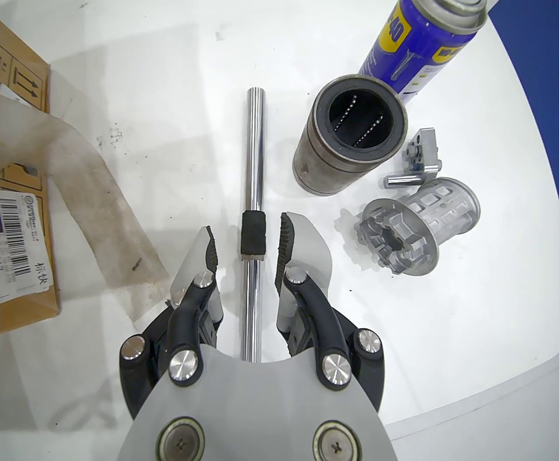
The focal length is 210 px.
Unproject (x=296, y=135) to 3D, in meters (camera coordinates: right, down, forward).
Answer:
(0.024, -0.078, 0.179)

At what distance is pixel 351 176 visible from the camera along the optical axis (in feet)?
0.410

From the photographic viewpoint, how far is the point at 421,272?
5.17 inches

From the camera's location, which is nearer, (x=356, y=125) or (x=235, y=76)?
(x=356, y=125)

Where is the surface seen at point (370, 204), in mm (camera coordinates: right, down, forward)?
(74, -16, 150)

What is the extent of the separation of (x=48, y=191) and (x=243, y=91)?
0.183 metres

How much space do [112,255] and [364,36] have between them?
0.986 feet

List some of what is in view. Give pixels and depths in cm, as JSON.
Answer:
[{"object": "sleeve", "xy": [348, 135], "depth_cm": 14.3}, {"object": "rod", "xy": [254, 175], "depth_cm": 16.3}, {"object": "bracket", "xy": [421, 156], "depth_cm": 15.6}, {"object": "spray can", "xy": [419, 43], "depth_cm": 10.0}]

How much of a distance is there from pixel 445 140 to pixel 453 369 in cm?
20.2

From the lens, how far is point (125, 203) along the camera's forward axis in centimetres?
16.9

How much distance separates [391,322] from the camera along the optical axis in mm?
167

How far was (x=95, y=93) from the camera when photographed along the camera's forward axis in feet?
0.587

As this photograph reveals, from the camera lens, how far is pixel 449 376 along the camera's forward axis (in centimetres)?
16.3

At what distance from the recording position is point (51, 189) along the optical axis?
16.7 centimetres

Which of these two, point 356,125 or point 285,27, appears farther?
point 285,27

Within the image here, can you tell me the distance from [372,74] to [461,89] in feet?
0.448

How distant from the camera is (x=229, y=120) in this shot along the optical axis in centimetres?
18.0
